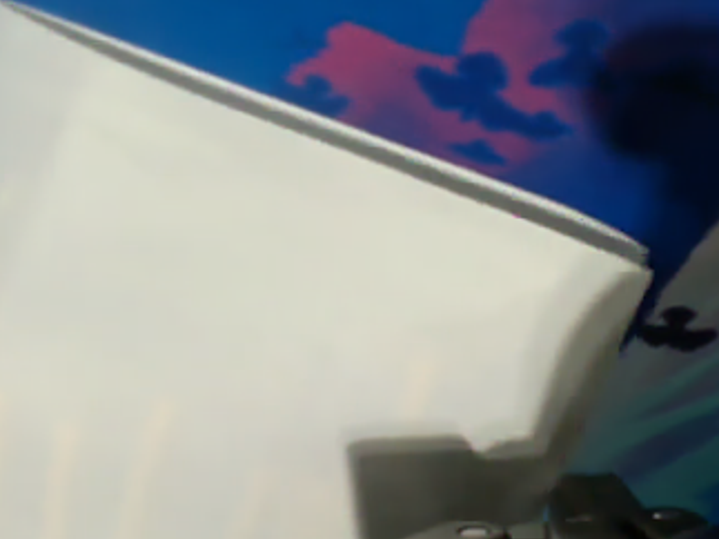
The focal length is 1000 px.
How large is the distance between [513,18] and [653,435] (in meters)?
0.100

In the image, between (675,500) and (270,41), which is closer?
(270,41)

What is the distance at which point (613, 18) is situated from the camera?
0.670 ft

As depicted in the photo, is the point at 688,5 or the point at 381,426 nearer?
the point at 688,5

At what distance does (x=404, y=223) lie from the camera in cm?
21.0

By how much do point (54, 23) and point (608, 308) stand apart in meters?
0.131

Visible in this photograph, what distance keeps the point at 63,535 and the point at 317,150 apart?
10.7cm

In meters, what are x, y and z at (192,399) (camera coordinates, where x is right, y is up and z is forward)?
(-0.037, -0.029, 0.225)

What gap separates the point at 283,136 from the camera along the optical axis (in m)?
0.212

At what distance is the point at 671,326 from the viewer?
0.222 metres

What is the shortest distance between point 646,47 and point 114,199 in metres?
0.116

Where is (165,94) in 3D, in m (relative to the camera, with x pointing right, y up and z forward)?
(-0.041, 0.037, 0.215)

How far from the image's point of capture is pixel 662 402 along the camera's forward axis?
22.8 centimetres

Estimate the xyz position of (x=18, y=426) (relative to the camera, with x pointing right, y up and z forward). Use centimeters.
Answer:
(-7.6, -3.5, 23.0)

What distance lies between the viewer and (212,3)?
209mm

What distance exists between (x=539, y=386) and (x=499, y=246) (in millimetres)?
33

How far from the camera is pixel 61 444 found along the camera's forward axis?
23.1 centimetres

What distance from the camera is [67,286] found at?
22.0 cm

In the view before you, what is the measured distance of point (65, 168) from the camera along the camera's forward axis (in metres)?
0.220

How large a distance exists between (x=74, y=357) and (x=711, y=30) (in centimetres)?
15.2
